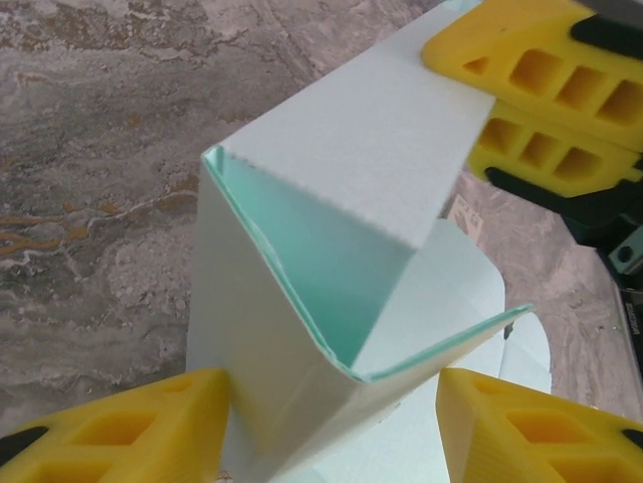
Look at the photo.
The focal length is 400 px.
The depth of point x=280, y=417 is 3.2 inches.
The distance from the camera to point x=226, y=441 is 4.5 inches.
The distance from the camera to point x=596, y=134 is 4.1 inches.
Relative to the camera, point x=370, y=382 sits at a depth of 2.4 inches.
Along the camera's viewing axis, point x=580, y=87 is 4.0 inches out.
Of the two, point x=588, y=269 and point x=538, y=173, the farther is point x=588, y=269.
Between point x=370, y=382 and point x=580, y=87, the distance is 3.8 inches.
